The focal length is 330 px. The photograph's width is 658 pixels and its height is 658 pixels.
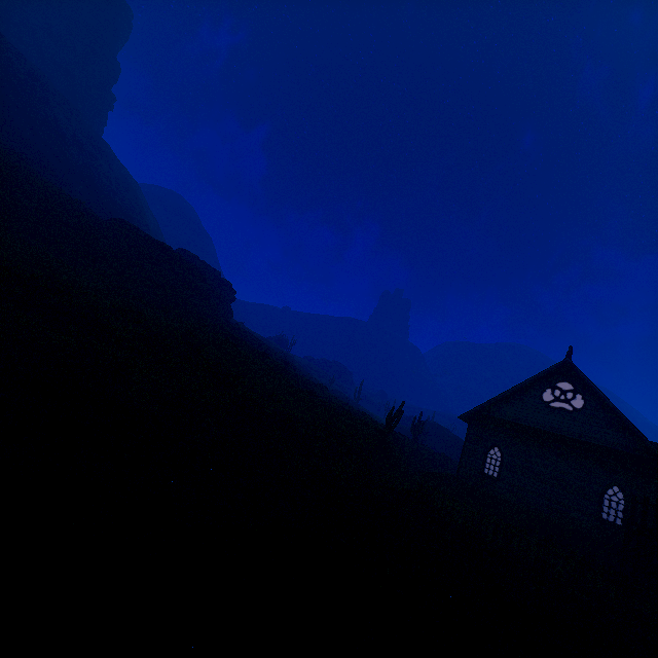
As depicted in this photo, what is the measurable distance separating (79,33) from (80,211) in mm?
44927

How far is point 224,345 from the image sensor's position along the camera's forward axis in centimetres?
2306

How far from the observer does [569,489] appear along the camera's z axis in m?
18.7

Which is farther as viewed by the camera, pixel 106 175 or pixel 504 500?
pixel 106 175

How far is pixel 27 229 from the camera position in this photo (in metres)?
21.7

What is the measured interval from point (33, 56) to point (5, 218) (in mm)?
50142

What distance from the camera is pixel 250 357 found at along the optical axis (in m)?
24.5

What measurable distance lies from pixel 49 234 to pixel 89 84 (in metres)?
49.8

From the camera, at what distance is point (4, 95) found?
36906 mm

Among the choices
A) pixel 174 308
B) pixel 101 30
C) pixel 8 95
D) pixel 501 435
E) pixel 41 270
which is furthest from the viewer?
pixel 101 30

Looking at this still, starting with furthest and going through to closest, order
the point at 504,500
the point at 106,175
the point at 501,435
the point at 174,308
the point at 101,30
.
the point at 101,30 → the point at 106,175 → the point at 174,308 → the point at 501,435 → the point at 504,500

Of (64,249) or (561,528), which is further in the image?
(64,249)

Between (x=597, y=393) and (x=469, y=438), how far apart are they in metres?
7.99

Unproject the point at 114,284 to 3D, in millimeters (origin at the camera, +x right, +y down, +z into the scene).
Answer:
(-15006, -3131, 23031)

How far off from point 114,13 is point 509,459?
8638 centimetres

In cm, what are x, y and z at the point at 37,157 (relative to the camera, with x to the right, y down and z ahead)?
(-3187, -1871, 3597)

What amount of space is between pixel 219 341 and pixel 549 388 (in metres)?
22.1

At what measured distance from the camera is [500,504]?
20.5 metres

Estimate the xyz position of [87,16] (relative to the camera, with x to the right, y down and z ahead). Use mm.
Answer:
(-39022, -50504, 53250)

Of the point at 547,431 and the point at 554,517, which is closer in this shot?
the point at 554,517

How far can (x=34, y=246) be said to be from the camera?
69.5ft

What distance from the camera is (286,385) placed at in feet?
73.6

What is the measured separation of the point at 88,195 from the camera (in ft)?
136
